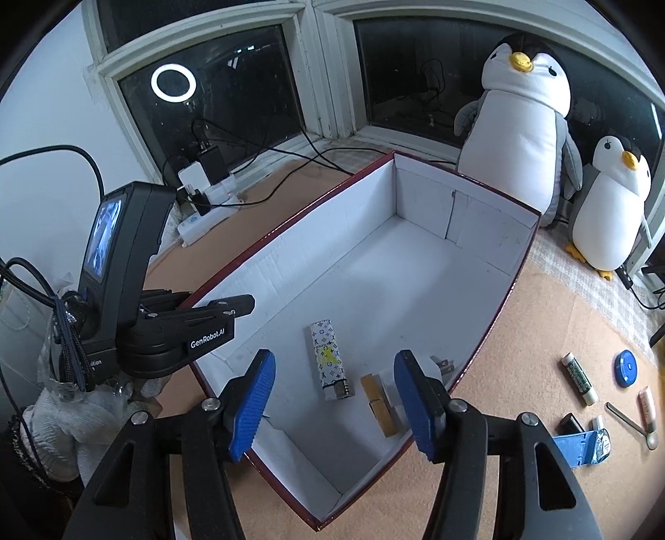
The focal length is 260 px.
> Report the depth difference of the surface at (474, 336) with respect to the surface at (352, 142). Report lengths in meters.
-0.30 m
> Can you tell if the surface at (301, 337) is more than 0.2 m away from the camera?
Yes
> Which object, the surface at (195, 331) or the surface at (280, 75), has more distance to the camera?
The surface at (280, 75)
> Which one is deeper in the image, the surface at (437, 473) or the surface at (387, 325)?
The surface at (387, 325)
